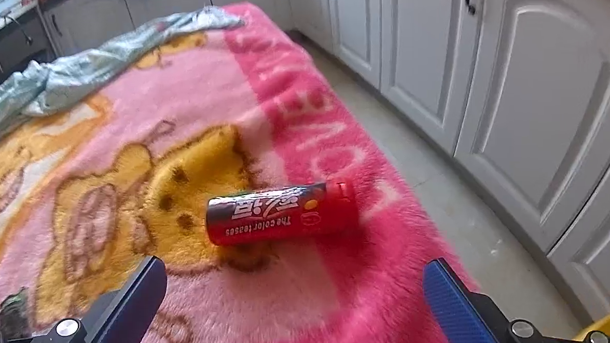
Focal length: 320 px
**Question:** Say someone nudges the cloth @ 80,81 straight away from the middle of the picture. Would it slide left or right? Answer in JSON.
**Answer:** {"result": "left"}

**Question:** Suppose two grippers wait at opposite side edges of the image. Which one, left or right, has the shorter reach to the cloth @ 80,81? Answer in JSON.
**Answer:** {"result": "left"}

